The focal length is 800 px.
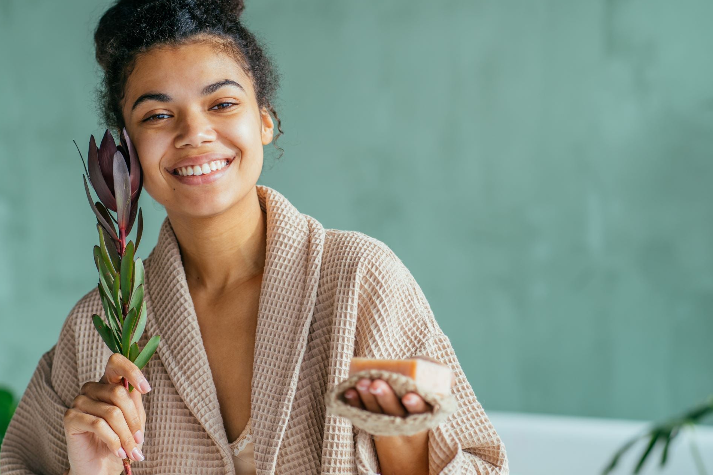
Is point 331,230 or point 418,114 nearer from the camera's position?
point 331,230

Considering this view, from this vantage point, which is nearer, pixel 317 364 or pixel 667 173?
pixel 317 364

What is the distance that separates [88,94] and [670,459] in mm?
2595

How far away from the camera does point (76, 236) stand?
3.34m

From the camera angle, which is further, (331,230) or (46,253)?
(46,253)

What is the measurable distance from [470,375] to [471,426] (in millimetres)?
2290

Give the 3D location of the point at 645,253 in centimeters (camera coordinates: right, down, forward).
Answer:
(111, 6, 306)

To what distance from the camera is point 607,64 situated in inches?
118

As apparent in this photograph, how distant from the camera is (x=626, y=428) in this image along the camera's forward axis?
2847 millimetres

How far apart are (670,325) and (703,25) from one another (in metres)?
1.14

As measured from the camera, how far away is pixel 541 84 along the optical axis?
3.07 m

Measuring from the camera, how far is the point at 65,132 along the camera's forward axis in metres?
3.29

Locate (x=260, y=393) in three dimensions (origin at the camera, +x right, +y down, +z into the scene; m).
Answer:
(-0.13, 0.21, 1.11)

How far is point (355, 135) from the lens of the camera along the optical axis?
3247mm

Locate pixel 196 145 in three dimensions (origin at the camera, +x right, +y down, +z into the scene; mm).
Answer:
(-210, -122, 1067)

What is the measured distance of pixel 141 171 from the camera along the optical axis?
100cm

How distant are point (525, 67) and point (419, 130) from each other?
47 cm

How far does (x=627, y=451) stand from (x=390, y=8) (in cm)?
189

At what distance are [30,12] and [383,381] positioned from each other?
9.82ft

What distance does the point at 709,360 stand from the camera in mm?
3054

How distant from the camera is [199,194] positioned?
3.58 feet
